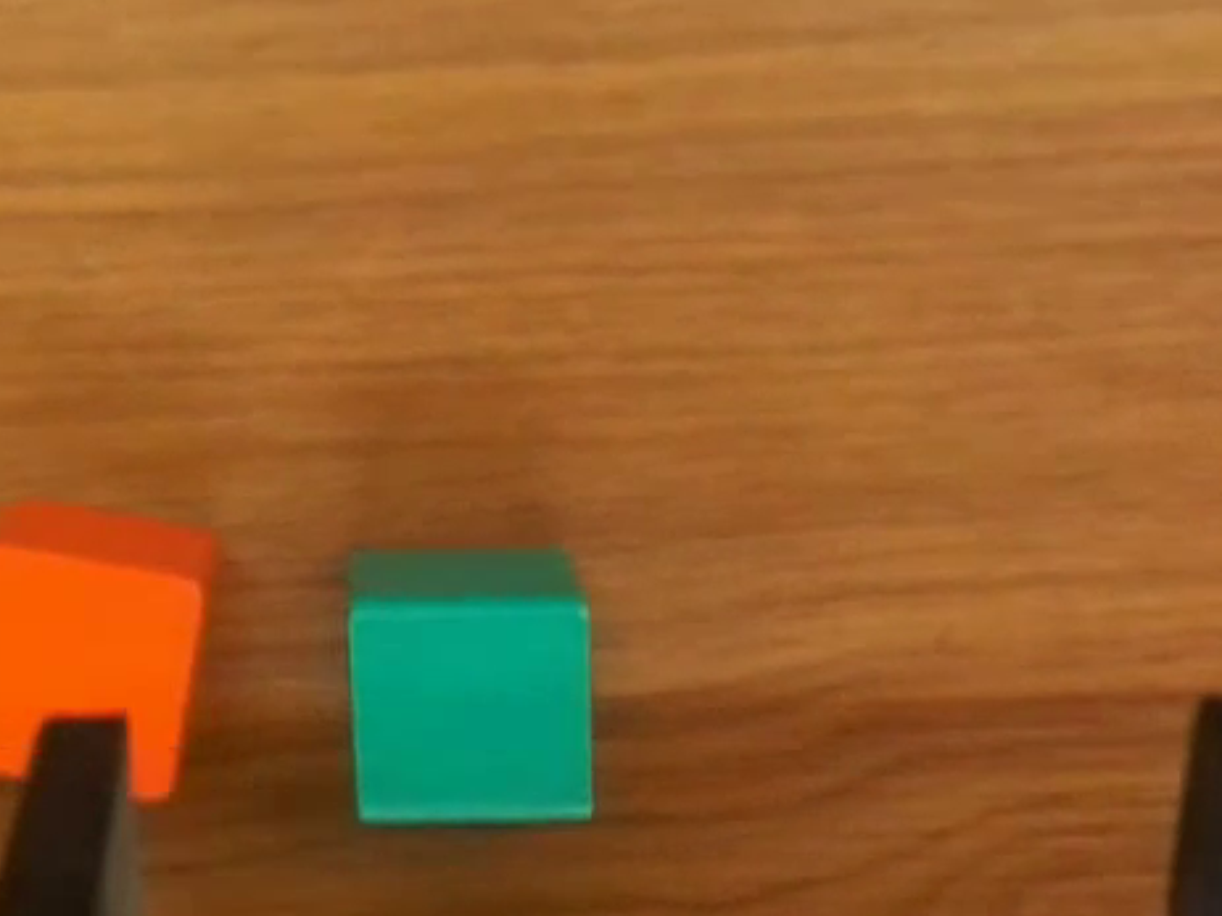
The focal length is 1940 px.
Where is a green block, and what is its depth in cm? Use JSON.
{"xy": [473, 634], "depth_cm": 24.6}
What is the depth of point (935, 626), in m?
0.269
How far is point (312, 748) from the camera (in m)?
0.278
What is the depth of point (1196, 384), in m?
0.260
